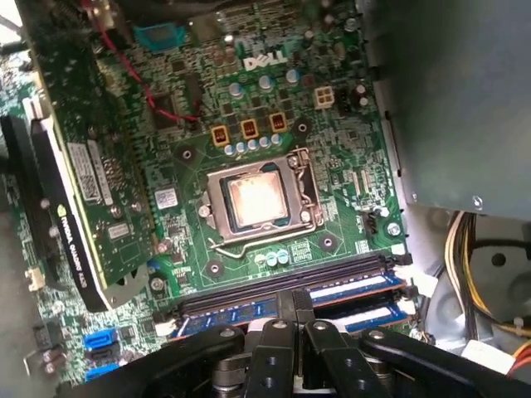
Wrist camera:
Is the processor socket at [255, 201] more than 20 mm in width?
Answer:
Yes
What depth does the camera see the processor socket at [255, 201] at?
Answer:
205 mm
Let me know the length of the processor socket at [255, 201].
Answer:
72 mm
